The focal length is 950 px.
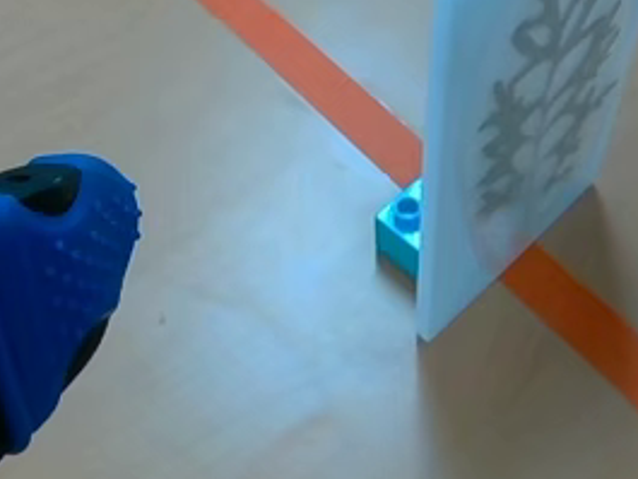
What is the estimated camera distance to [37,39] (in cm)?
36.6

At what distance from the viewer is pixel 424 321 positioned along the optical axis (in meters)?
0.29

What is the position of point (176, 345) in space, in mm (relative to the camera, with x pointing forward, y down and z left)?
(303, 32, 43)

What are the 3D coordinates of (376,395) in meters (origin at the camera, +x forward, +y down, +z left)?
(0.291, 0.047, -0.018)

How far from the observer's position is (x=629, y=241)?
12.24 inches

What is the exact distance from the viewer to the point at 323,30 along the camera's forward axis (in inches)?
14.24

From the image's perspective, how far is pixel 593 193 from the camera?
320 millimetres

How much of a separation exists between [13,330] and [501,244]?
213 millimetres

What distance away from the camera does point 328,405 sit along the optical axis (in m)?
0.29

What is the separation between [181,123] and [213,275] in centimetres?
6.2

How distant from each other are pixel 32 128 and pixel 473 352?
173 mm

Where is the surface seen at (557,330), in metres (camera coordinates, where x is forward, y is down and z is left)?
(0.297, 0.029, -0.076)

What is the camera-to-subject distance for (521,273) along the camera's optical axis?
12.12 inches

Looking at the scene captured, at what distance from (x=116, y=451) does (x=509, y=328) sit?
0.12 metres

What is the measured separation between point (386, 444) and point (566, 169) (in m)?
0.10

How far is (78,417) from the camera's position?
11.58 inches

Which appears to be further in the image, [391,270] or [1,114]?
[1,114]

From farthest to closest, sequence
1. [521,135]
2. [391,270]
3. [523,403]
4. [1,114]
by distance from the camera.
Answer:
[1,114], [391,270], [523,403], [521,135]

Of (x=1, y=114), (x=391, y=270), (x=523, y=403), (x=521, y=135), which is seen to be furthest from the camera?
(x=1, y=114)

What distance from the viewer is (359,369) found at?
0.30 meters

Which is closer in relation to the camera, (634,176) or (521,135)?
(521,135)

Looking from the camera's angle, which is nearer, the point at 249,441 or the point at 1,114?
the point at 249,441

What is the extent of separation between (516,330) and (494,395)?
2.3 cm
